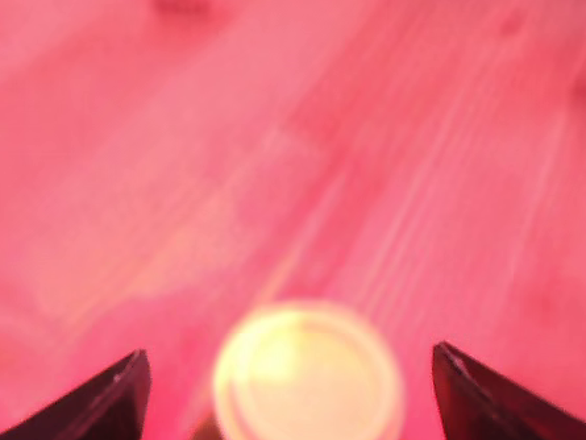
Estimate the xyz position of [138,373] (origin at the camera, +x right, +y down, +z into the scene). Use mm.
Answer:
(-31, 31, 117)

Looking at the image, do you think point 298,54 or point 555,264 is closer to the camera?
point 555,264

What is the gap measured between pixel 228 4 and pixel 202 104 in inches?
2.71

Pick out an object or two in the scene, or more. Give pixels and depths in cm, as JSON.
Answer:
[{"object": "table", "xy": [104, 148], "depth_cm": 19.3}, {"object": "single coffee capsule", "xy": [307, 397], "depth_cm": 10.8}]

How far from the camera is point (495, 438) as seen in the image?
9.7cm

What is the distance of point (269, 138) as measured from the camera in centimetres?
20.9

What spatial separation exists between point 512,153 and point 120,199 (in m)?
0.142

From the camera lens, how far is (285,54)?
0.797 feet

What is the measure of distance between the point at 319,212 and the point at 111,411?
0.103 meters

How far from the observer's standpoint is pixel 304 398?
0.355 ft

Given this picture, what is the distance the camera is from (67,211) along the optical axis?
0.174 m

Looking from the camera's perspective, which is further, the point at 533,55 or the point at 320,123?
the point at 533,55

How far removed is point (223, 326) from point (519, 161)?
130 millimetres

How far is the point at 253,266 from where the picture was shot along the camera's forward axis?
0.564ft

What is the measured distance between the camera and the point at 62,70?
21.5 centimetres

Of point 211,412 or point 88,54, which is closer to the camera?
point 211,412

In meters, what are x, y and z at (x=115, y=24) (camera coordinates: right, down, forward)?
(-0.071, -0.079, 0.238)

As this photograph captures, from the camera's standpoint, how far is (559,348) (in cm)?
17.1
